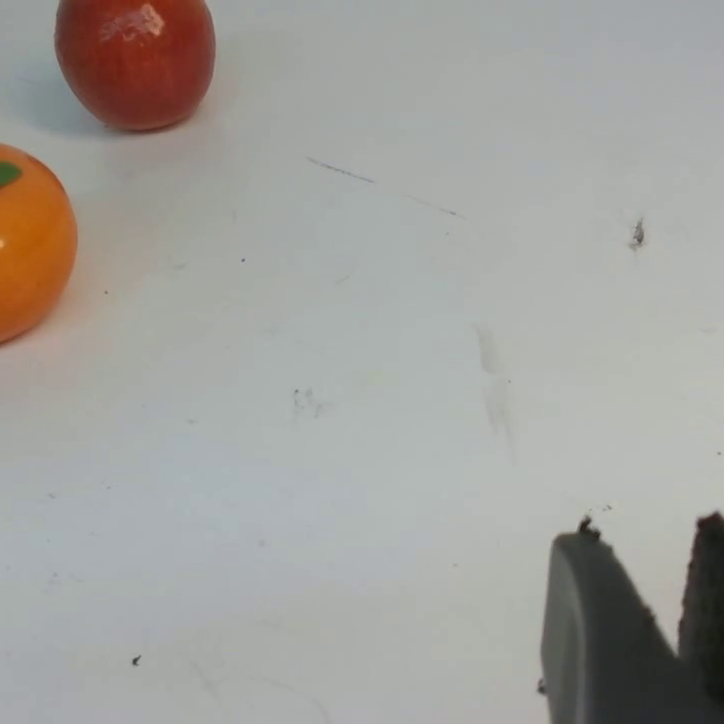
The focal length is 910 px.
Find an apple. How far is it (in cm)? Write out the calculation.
Location: (134, 43)
Endpoints: (59, 65), (213, 65)
Size in the image = 213 - 59 = 154 px
True size ≈ 7.4 cm
Depth = focal length * true size / size in the image = 910 * 7.4 / 154 = 43.7 cm
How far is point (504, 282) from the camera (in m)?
0.344
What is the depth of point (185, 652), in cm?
25.0
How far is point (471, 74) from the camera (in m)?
0.468
